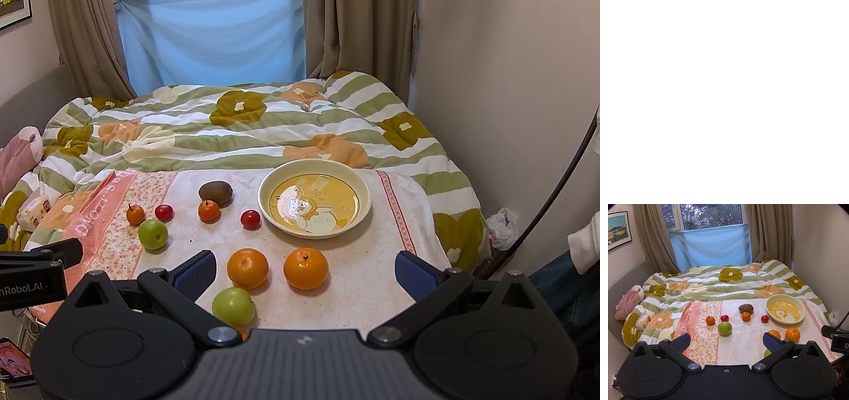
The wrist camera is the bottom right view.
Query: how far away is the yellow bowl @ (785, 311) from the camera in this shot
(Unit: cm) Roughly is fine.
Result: That's 49 centimeters.
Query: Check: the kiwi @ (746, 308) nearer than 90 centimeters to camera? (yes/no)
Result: Yes
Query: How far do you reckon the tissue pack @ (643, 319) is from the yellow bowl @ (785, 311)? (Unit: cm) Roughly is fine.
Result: I'd say 97 centimeters.
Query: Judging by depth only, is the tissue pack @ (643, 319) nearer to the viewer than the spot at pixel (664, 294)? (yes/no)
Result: Yes
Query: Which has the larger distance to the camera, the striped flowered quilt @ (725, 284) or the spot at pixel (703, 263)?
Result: Probably the spot at pixel (703, 263).
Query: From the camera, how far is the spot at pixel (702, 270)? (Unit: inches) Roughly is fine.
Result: Roughly 52 inches from the viewpoint.
